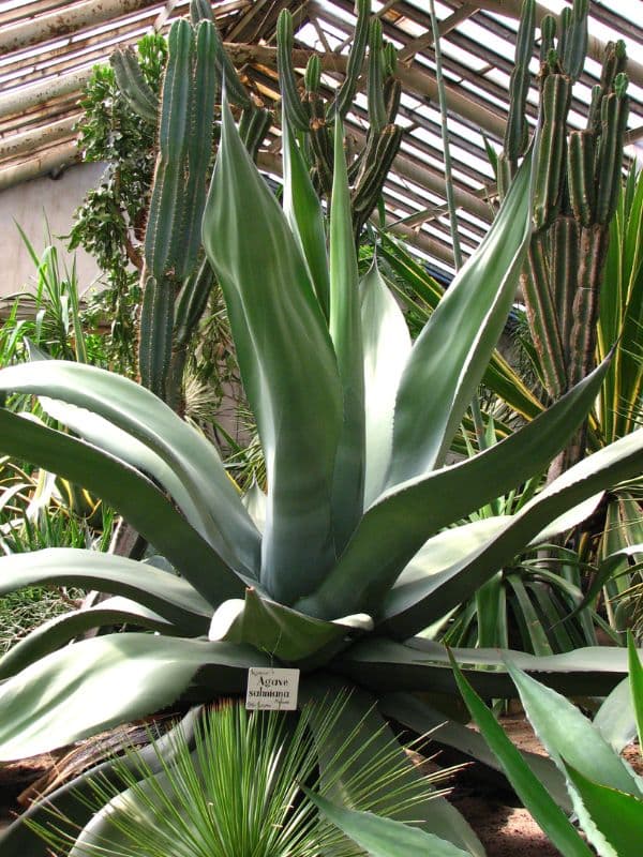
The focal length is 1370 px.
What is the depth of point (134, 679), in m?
3.124
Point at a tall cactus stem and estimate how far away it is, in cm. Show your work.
Position in the image: (170, 156)
Endpoints: (160, 279), (183, 21)
Apparent span = sqrt((183 - 160)**2 + (279 - 21)**2) = 259 px
Real span ~ 88.7 cm
Distance = focal length * real span / apparent span = 1370 * 88.7 / 259 = 469.2 cm
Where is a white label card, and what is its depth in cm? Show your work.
Position in the image: (271, 689)
Endpoints: (248, 689), (298, 689)
Apparent span = 298 - 248 = 50 px
Real span ~ 11.8 cm
Distance = focal length * real span / apparent span = 1370 * 11.8 / 50 = 323.3 cm
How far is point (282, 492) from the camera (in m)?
3.497
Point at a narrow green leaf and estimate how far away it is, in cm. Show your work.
Position in the image: (272, 359)
Endpoints: (225, 106), (315, 582)
Apparent span = sqrt((315 - 225)**2 + (582 - 106)**2) = 484 px
Real span ~ 120.5 cm
Distance = focal length * real span / apparent span = 1370 * 120.5 / 484 = 341.1 cm
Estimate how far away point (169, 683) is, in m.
3.137
